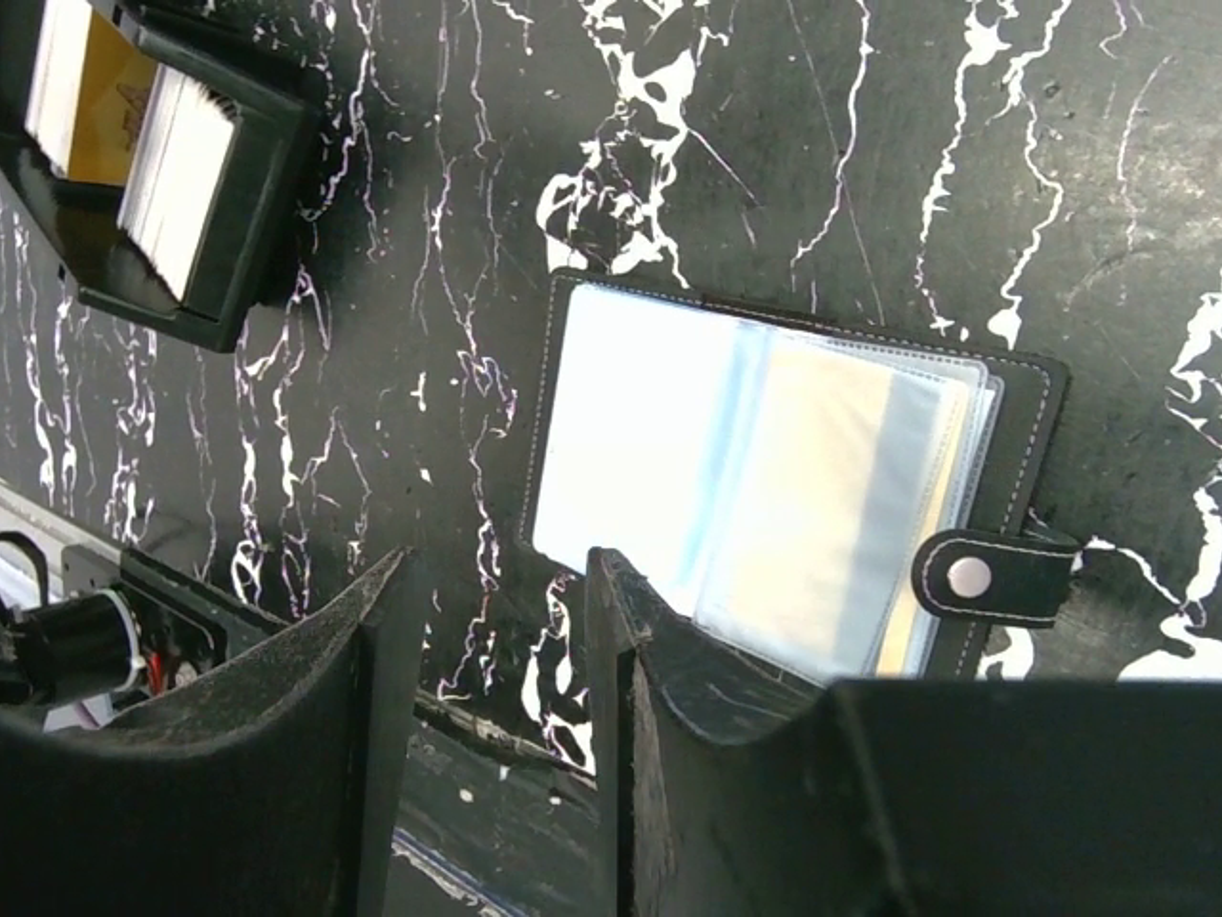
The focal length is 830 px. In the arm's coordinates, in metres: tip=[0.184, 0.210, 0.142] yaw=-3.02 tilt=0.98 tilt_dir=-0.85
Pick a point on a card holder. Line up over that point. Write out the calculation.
Card holder: at (787, 453)
Going straight down, the gripper lands at: (780, 488)
Error right in the image ≈ 0.002 m
Error up in the image ≈ 0.010 m
Image right, in the arm's axes = (cos(yaw), sin(yaw)) = (cos(-3.02), sin(-3.02)) = (-0.993, -0.121)
Image up, in the arm's axes = (-sin(yaw), cos(yaw)) = (0.121, -0.993)
Move = error right · image right + error up · image up = 0.002 · (-0.993, -0.121) + 0.010 · (0.121, -0.993) = (-0.001, -0.010) m
New position = tip + move = (0.184, 0.210) + (-0.001, -0.010) = (0.183, 0.200) m
Length of the move = √((-0.001)² + (-0.010)²) = 0.010 m
Lined up before moving (within 0.02 m)? 0.010 < 0.02, so yes
